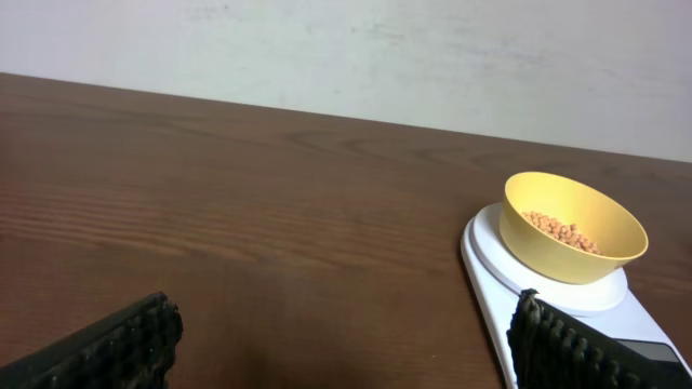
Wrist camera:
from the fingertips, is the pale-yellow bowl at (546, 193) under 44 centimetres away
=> Yes
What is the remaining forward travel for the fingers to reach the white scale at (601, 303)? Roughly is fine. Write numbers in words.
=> Fifteen centimetres
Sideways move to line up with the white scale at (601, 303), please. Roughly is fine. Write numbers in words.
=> Right by twenty-one centimetres
